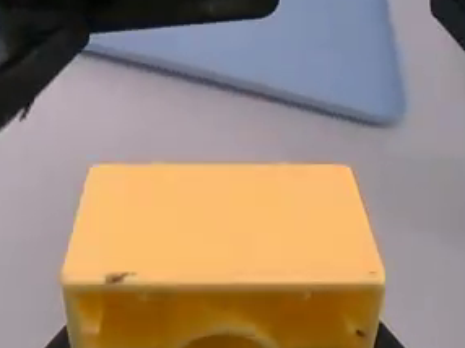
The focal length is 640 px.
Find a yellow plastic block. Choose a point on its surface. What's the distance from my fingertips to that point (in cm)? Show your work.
Where the fingertips would meet: pixel (220, 339), depth ≈ 9.5 cm
Yellow plastic block: pixel (223, 285), depth ≈ 6.6 cm
Forward = object depth − fingertip depth = 6.6 − 9.5 = -2.9 cm
Right of the fingertips ≈ 0.0 cm
Down from the fingertips ≈ -1.6 cm
Distance = √(forward² + right² + down²) = √((-2.9)² + 0.0² + (-1.6)²) = 3.3 cm
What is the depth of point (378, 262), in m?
0.068
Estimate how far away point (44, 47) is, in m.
0.135
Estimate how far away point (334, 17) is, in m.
0.687
